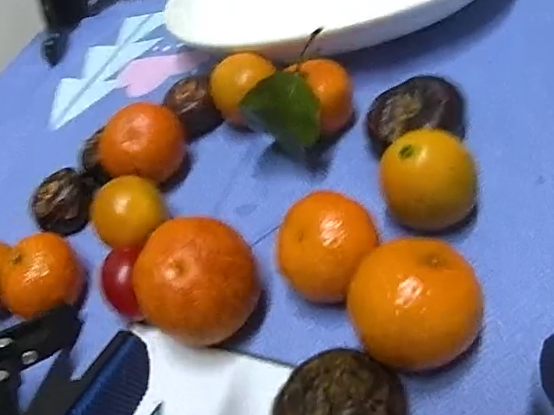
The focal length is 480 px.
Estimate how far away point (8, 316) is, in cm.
20.8
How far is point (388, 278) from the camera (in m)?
0.133
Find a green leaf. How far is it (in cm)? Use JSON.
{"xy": [280, 107], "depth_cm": 19.5}
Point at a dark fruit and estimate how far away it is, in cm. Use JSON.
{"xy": [340, 409], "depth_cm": 12.3}
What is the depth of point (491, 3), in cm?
27.4
